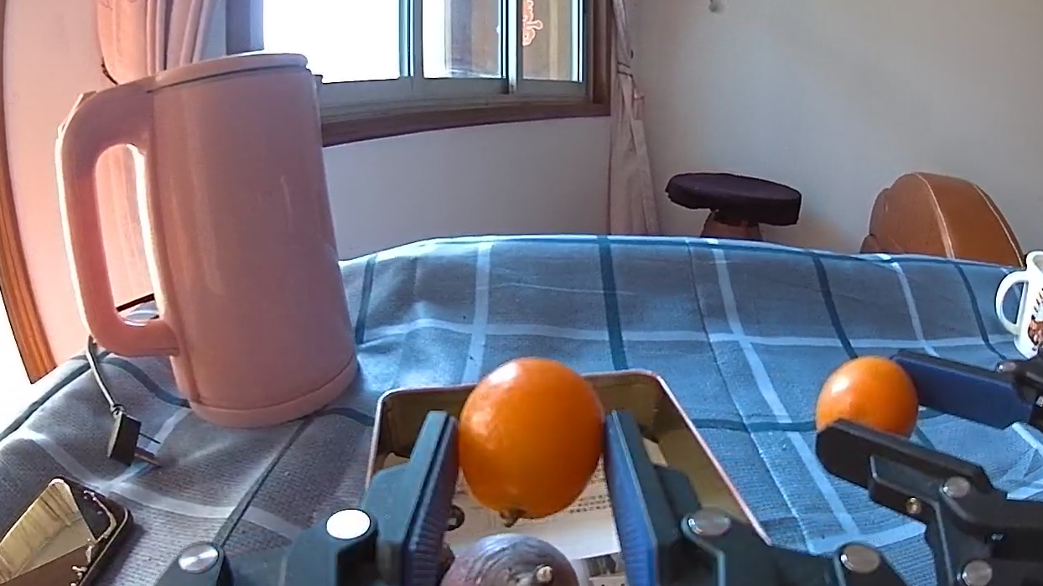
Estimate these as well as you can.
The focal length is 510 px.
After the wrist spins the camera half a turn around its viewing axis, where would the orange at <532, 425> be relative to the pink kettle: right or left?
Left
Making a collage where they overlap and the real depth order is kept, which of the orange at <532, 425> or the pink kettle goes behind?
The pink kettle
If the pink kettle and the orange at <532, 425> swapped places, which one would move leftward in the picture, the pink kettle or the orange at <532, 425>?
The orange
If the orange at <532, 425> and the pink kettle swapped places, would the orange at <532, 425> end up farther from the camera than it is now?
Yes
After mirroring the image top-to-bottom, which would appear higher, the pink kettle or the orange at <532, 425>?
The orange
